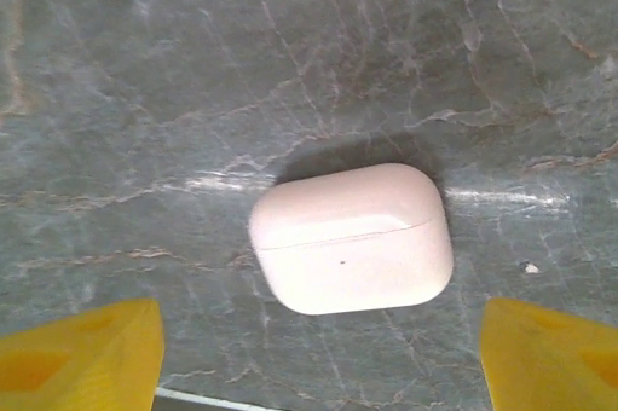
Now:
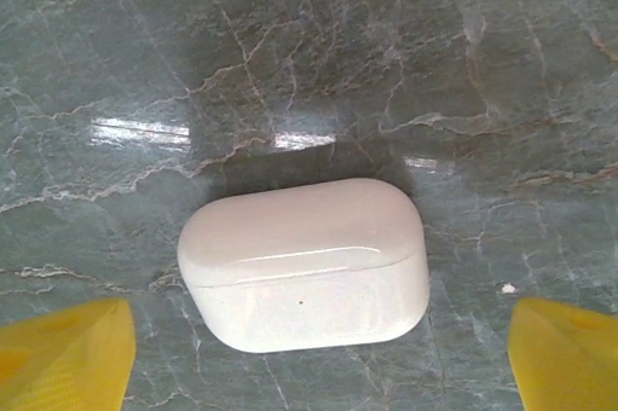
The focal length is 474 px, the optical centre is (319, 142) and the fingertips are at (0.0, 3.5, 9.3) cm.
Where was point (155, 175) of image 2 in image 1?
[234, 169]
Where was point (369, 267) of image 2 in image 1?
[394, 231]
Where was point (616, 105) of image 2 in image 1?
[602, 96]
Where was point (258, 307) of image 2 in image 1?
[307, 266]
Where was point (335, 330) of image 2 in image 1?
[372, 290]
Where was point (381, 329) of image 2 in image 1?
[410, 291]
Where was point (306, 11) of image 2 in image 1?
[342, 35]
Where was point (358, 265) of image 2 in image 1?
[385, 229]
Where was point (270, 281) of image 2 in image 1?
[316, 243]
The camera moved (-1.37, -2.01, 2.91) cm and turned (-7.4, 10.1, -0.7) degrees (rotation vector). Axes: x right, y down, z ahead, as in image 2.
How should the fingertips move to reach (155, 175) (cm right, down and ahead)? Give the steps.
In image 1: (234, 169)
Lens distortion: small
With the camera's turn undone = (234, 169) rotated by (7.4, -10.1, 0.7) degrees = (144, 106)
Shift in y = 106 - 175 = -69 px
Pixels from centre = 106 - 142 = -36 px
Depth = (focal length * move down - pixels from centre * move ahead) / shift = (474 * (-2.01) - (-36) * 2.91) / (-69) = (-952.74 - (-104.76)) / (-69) = -847.98 / (-69) = 12.3 cm
Right of the camera = (x - centre x) * depth / focal length = (155 - 319) * 12.3 / 474 = -4.3 cm
Down from the camera = (y - centre y) * depth / focal length = (175 - 142) * 12.3 / 474 = 0.9 cm
Offset = (right, down, depth) - fingertips = (-4.3, 0.9, 12.3) - (0.0, 3.5, 9.3) = (-4.3, -2.6, 3.0) cm
Between the fingers? no
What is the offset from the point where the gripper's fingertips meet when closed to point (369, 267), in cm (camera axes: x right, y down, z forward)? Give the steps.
In image 1: (394, 231)
Lens distortion: small
With the camera's turn undone = (394, 231) rotated by (7.4, -10.1, 0.7) degrees = (309, 168)
Shift in y = 168 - 267 = -99 px
Pixels from centre = 168 - 142 = 26 px
Depth = (focal length * move down - pixels from centre * move ahead) / shift = (474 * (-2.01) - 26 * 2.91) / (-99) = (-952.74 - 75.66) / (-99) = -1028.4 / (-99) = 10.4 cm
Right of the camera = (x - centre x) * depth / focal length = (369 - 319) * 10.4 / 474 = 1.1 cm
Down from the camera = (y - centre y) * depth / focal length = (267 - 142) * 10.4 / 474 = 2.7 cm
Offset = (right, down, depth) - fingertips = (1.1, 2.7, 10.4) - (0.0, 3.5, 9.3) = (1.1, -0.8, 1.1) cm
Between the fingers? maybe
